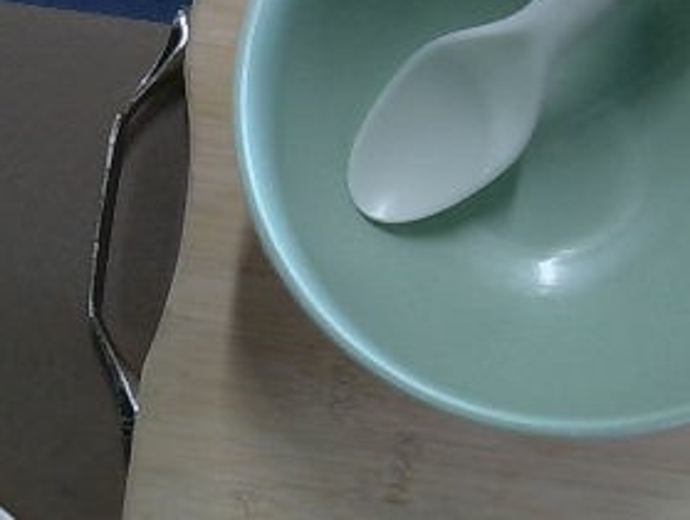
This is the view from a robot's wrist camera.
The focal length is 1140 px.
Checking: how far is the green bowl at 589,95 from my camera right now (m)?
0.284m

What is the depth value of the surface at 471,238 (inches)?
11.1in

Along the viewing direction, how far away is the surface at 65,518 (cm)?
30.9cm

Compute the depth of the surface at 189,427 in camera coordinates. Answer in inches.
11.8in

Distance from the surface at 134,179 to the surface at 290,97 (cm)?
7.7cm

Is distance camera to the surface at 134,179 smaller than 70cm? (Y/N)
Y

